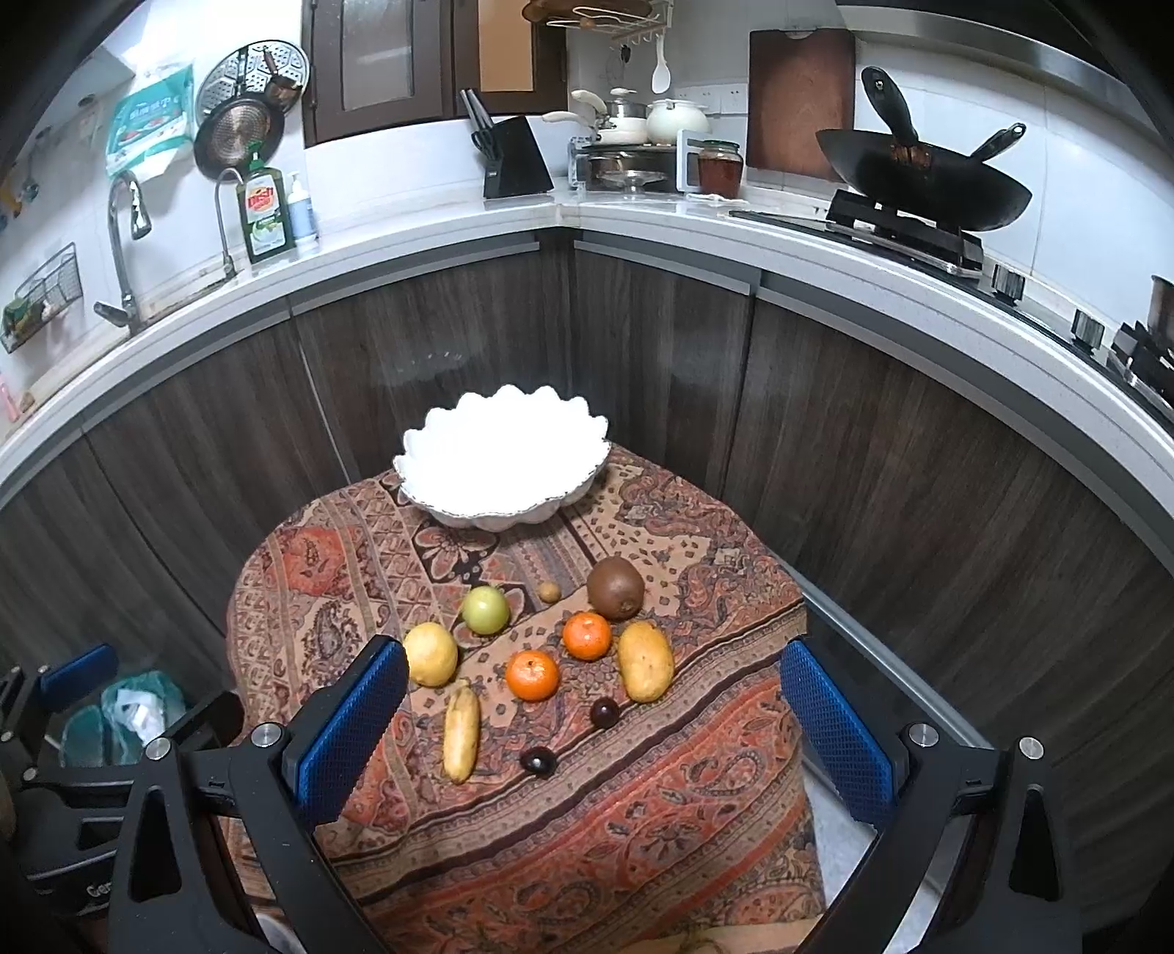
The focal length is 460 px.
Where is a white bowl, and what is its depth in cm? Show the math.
Location: (499, 461)
Edge pixels: (402, 480), (605, 436)
Size in pixels = sqrt((605 - 402)^2 + (480 - 436)^2) = 208 px
True size ≈ 27.4 cm
Depth = focal length * true size / size in pixels = 460 * 27.4 / 208 = 60.6 cm
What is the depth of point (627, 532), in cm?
54.1
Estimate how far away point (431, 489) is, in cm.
57.4
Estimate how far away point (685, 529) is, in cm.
54.1
